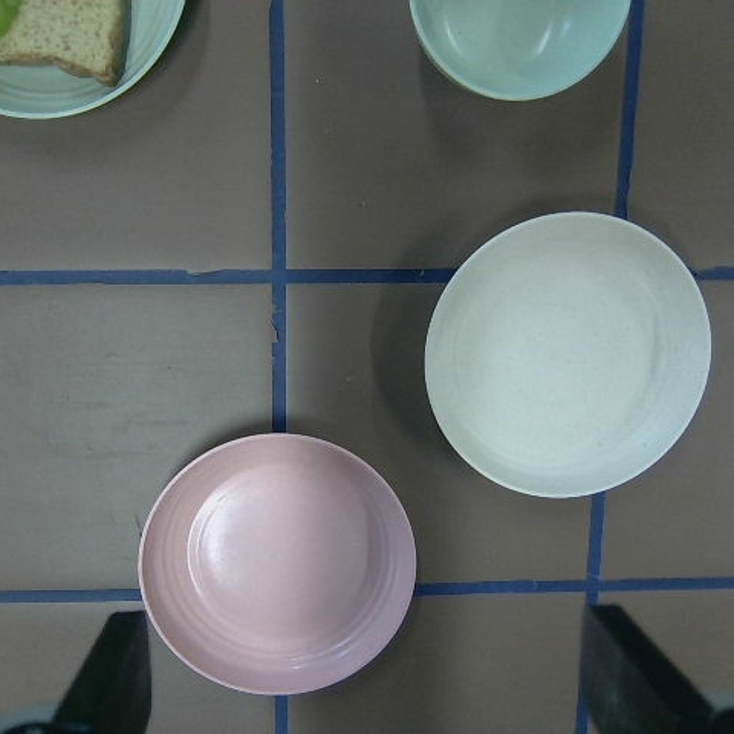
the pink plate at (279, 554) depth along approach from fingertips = 36.5 centimeters
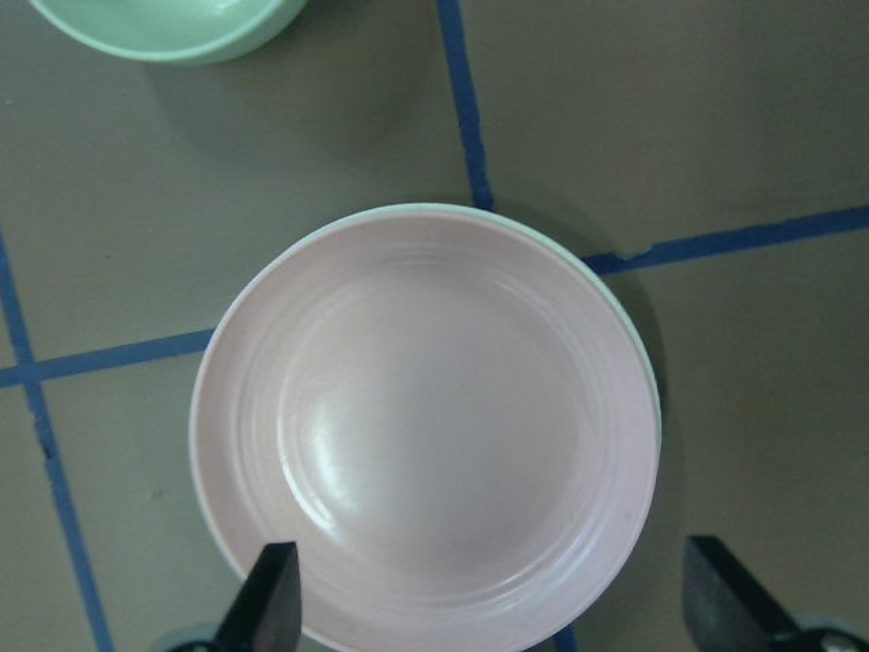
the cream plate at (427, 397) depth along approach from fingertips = 14.1 centimeters
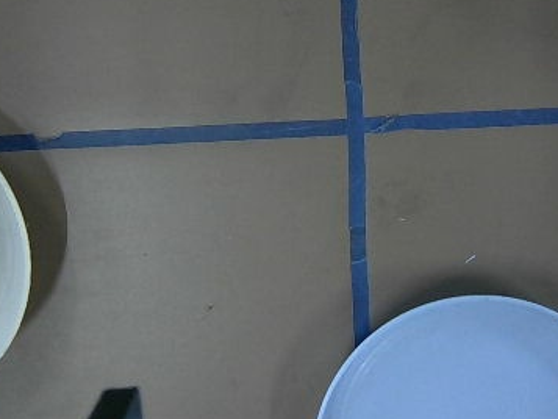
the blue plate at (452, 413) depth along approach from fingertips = 28.7 centimeters
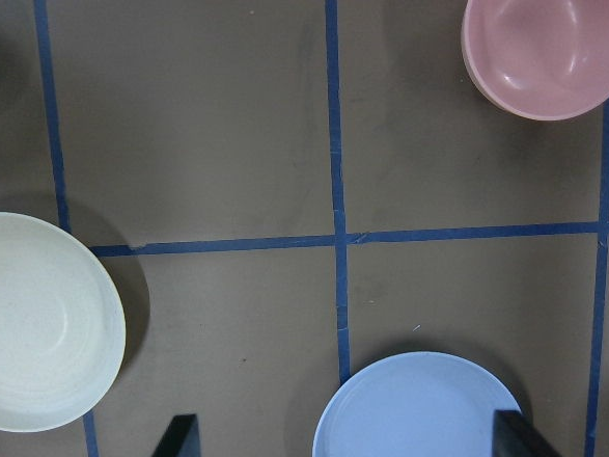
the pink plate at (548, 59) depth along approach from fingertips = 26.7 centimeters
